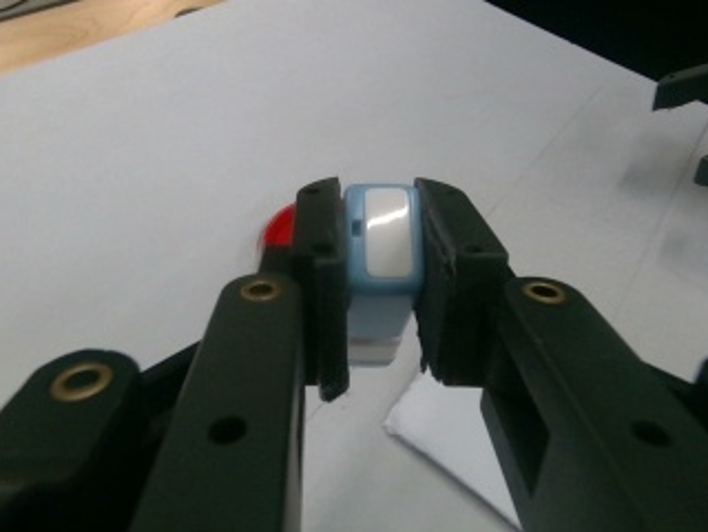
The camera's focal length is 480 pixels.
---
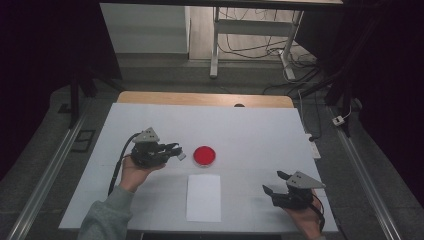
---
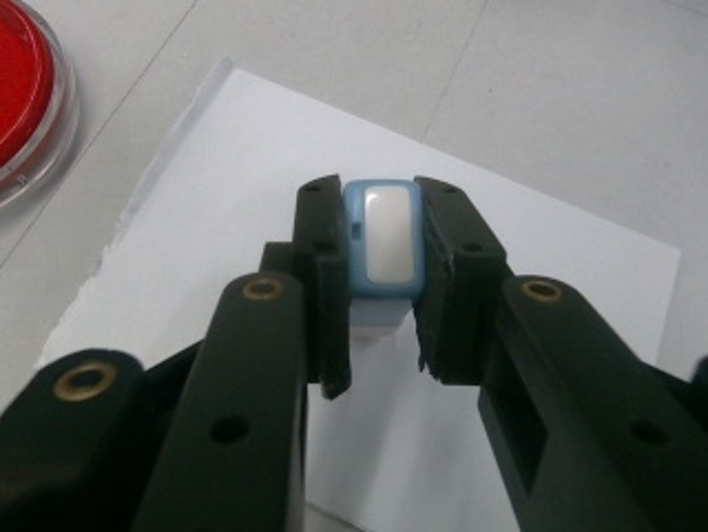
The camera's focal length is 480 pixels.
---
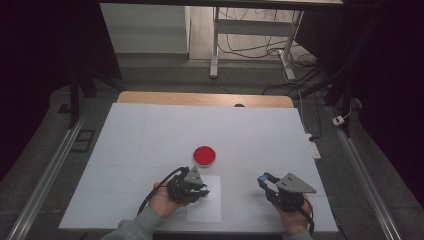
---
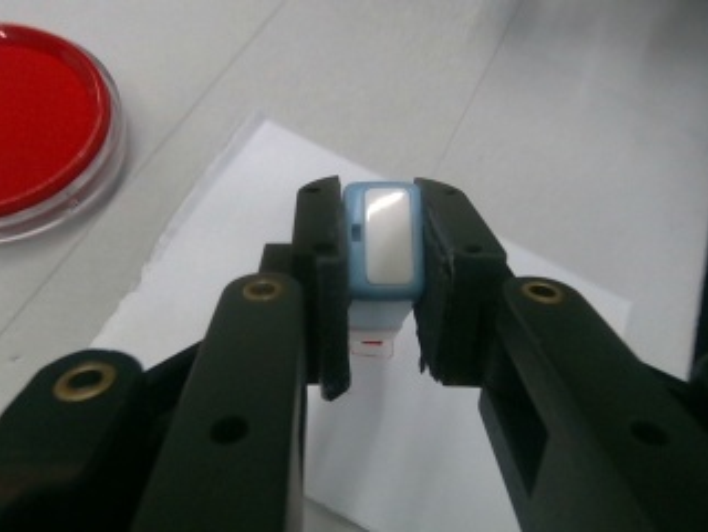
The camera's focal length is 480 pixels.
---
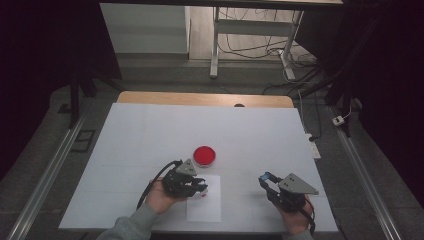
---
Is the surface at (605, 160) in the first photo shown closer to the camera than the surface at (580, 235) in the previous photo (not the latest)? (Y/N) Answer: N.
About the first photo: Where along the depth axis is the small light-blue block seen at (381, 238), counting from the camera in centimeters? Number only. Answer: 10.3
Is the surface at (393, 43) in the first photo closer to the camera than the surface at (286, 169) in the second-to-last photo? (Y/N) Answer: N.
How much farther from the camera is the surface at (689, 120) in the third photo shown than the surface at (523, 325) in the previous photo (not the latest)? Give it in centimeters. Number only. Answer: 8.9
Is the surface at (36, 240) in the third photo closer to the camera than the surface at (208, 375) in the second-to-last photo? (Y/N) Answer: N.
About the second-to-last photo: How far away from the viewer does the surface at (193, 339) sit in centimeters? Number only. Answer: 14.4
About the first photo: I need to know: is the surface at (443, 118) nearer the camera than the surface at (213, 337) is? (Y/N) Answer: N.
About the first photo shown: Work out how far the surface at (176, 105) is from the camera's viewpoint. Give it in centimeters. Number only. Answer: 31.0
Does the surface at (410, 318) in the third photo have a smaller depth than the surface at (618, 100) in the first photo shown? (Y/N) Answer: Y.
